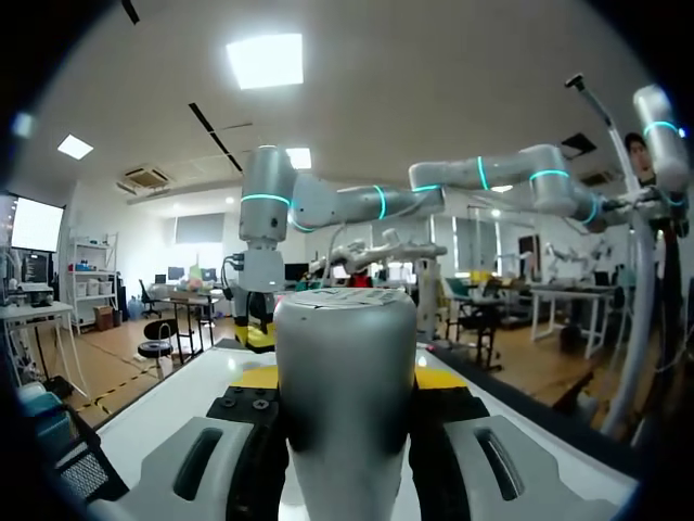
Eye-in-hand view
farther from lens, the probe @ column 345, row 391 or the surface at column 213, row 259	surface at column 213, row 259
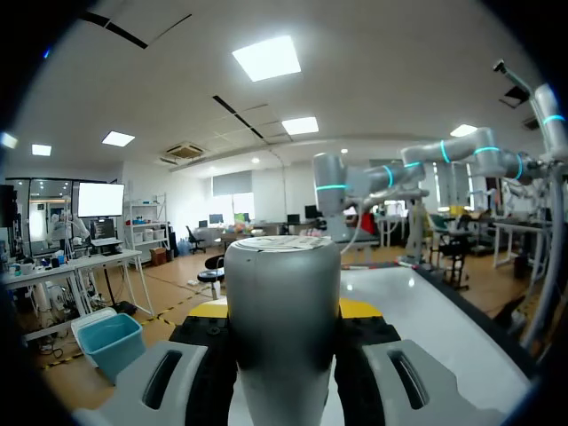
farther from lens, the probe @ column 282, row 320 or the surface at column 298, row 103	surface at column 298, row 103
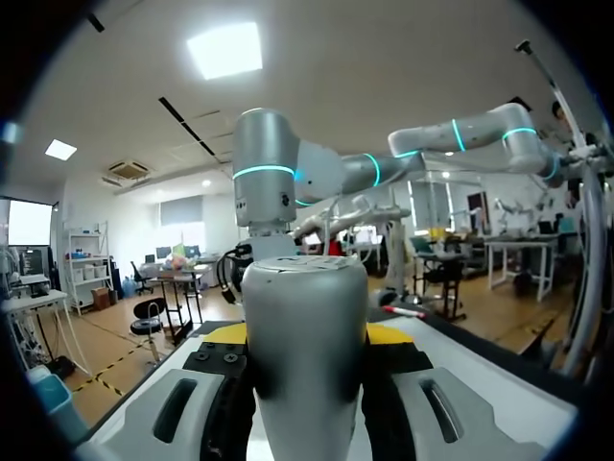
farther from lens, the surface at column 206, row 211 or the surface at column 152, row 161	surface at column 206, row 211
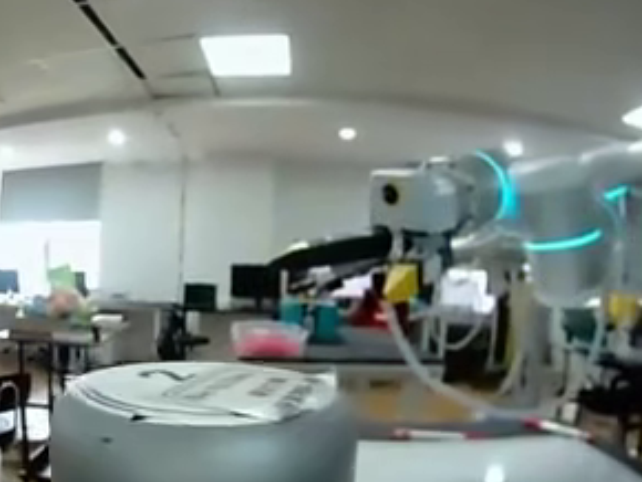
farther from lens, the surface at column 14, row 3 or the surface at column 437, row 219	surface at column 14, row 3
